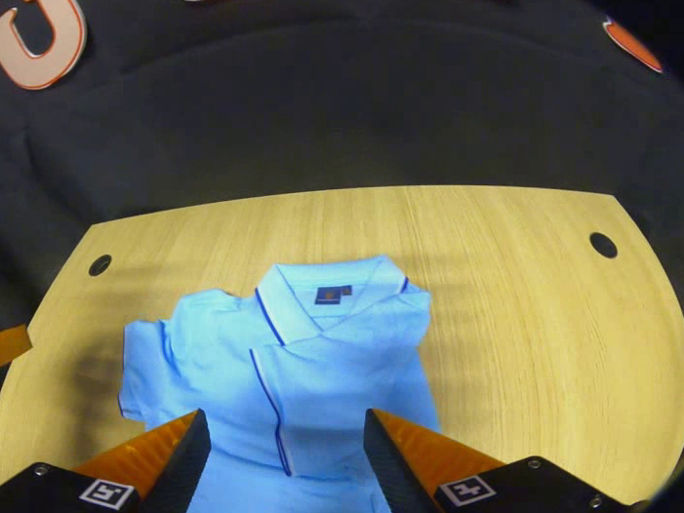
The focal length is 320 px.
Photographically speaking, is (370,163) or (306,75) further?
(370,163)

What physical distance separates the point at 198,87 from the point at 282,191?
24.5cm

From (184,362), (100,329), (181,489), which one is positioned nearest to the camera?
(181,489)

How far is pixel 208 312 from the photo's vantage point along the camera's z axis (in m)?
0.337

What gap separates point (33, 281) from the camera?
494 mm

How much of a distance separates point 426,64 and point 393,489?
1.474 feet

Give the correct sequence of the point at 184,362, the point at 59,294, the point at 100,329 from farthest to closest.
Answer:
the point at 59,294 > the point at 100,329 > the point at 184,362

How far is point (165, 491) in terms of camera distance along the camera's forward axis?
0.201ft

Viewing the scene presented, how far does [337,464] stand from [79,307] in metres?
0.481

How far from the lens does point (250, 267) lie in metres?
0.405

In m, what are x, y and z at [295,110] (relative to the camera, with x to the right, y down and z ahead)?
(-0.053, -0.226, 0.380)

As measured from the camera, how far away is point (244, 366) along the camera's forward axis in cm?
29.0

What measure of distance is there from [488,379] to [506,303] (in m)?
0.105

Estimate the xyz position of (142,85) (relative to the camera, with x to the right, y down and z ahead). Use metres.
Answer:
(-0.250, -0.280, 0.303)

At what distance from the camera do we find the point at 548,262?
35.3 cm

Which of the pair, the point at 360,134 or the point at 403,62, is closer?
the point at 403,62

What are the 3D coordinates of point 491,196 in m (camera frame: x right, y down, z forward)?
(0.247, -0.114, 0.465)

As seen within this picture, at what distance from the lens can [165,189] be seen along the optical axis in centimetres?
48.6

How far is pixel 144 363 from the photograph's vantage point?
29.4 cm

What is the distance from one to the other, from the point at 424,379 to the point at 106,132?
1.857 ft

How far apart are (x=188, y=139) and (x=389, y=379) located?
45.1 cm

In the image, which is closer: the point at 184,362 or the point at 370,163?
the point at 184,362

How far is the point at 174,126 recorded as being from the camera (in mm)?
378
